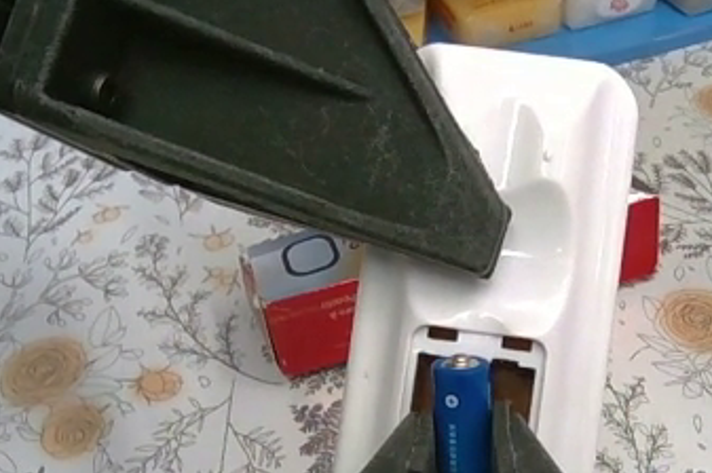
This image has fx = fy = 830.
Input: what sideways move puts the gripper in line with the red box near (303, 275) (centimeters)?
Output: left: 6.9 centimetres
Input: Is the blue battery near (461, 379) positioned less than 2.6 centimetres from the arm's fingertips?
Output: yes
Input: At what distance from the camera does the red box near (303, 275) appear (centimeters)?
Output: 34.9 centimetres
